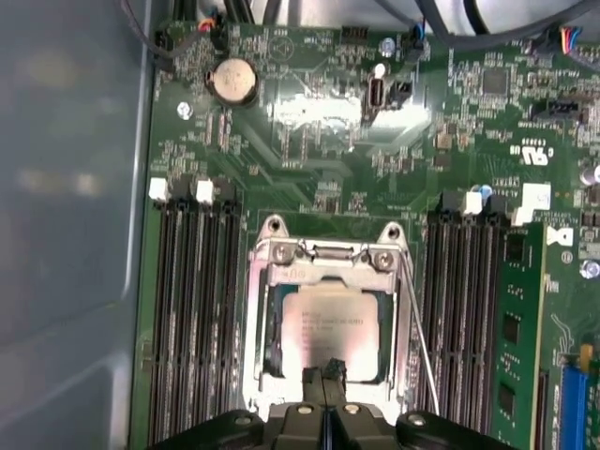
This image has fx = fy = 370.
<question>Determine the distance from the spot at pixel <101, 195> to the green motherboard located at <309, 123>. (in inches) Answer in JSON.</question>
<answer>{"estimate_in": 3.8}</answer>
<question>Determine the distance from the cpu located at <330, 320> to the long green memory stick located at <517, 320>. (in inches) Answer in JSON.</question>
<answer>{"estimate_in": 3.1}</answer>
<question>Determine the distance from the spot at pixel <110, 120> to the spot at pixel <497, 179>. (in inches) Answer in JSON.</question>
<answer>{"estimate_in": 6.8}</answer>
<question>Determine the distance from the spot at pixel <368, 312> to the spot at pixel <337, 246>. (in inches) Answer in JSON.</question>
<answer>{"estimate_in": 1.3}</answer>
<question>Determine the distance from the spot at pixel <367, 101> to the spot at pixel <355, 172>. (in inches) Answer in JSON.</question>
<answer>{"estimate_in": 1.3}</answer>
